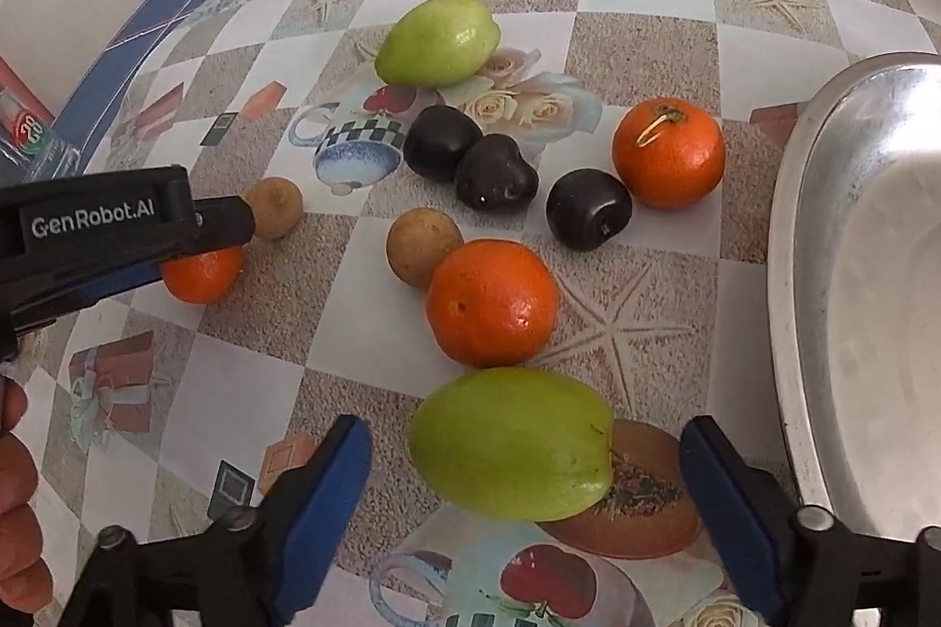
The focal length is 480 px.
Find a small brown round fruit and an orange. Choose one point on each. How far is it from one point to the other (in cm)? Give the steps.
Small brown round fruit: pixel (421, 239), depth ~ 14.3 cm
Orange: pixel (491, 292), depth ~ 12.4 cm
Gap across the image ~ 2.8 cm
Depth gap = 14.3 - 12.4 = 1.9 cm
Distance = sqrt(gap across the image**2 + depth gap**2) = sqrt(2.8**2 + 1.9**2) = 3.4 cm
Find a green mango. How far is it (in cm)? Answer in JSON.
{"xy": [508, 443], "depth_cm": 10.4}
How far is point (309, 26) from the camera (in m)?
0.246
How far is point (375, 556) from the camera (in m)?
0.128
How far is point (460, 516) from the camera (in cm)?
13.0
